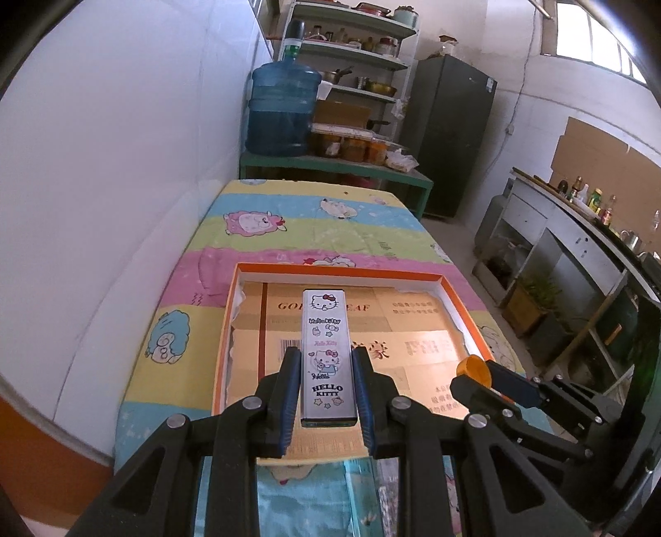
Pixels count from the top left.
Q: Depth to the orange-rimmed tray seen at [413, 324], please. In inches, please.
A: 12.3 in
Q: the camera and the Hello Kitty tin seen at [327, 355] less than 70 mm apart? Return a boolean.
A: false
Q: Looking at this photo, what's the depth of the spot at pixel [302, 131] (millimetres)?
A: 853 mm
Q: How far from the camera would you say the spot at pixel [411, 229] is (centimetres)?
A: 55.4 cm
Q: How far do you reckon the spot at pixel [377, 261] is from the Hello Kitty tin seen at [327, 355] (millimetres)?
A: 318 mm
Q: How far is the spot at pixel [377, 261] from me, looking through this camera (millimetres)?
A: 417 mm
